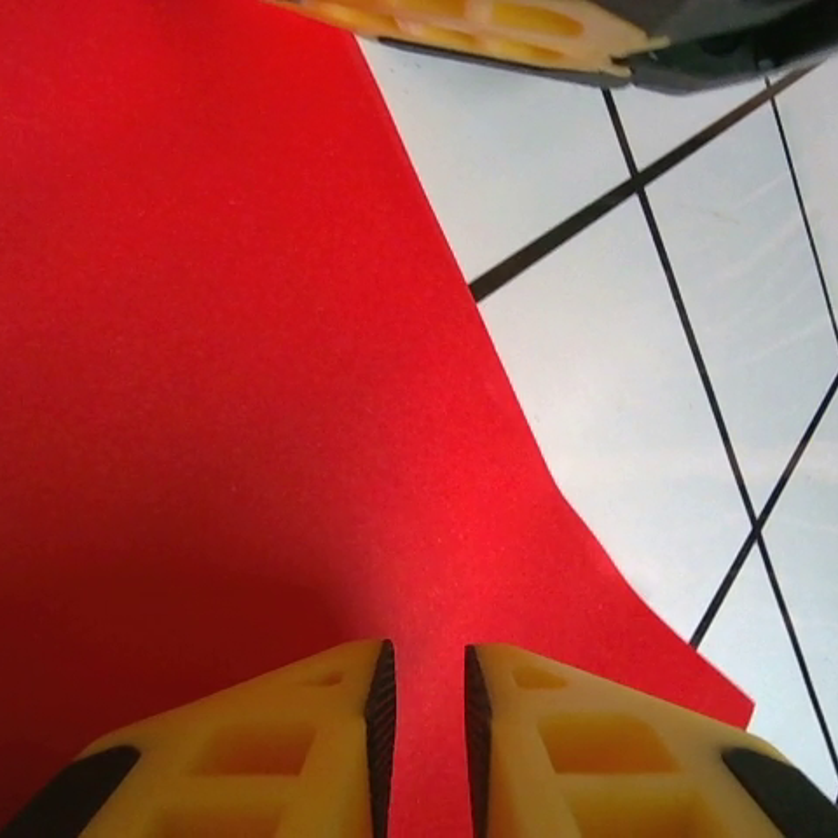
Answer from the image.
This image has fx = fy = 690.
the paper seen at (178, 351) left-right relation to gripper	left
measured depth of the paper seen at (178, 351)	8.6 cm
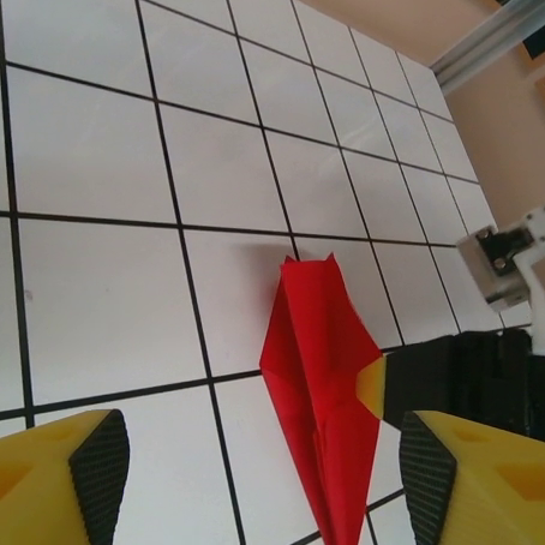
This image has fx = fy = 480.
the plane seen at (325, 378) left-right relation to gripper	right
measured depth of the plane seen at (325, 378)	31.4 cm
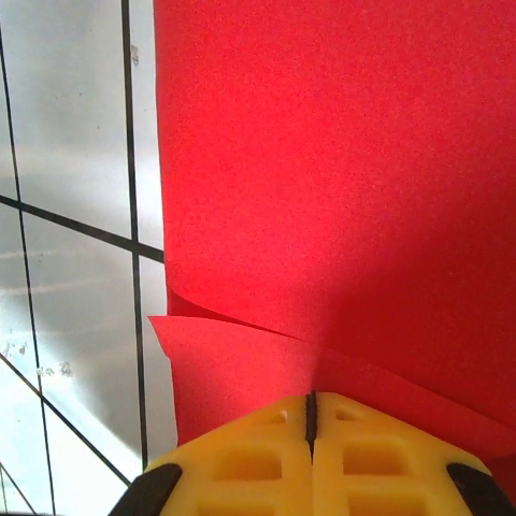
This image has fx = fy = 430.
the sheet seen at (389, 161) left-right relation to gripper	right
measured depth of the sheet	7.4 cm
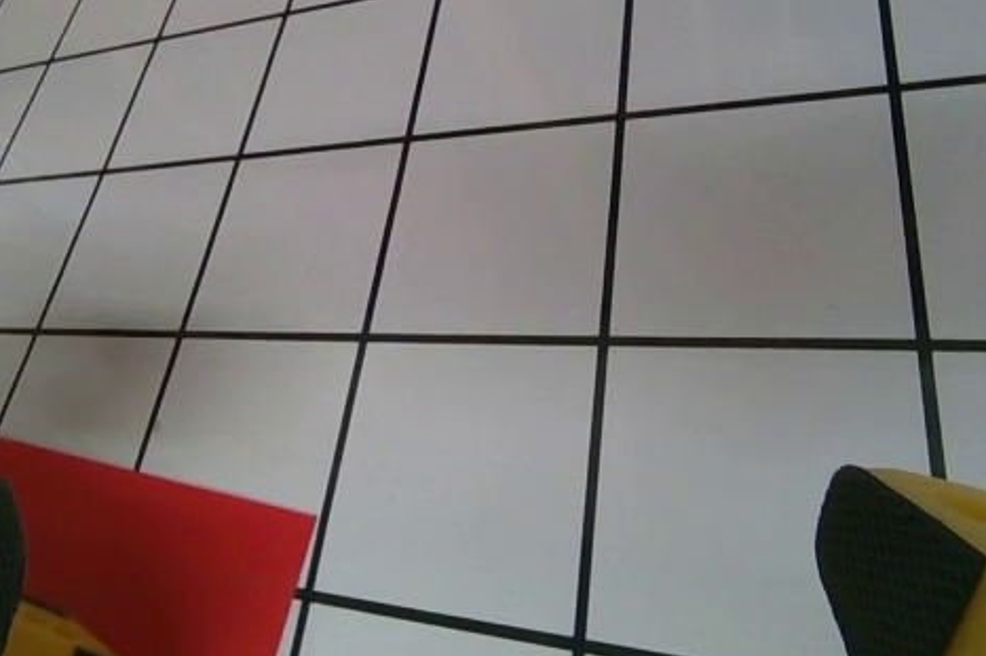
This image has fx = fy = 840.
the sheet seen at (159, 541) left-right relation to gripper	left
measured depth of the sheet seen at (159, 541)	33.9 cm
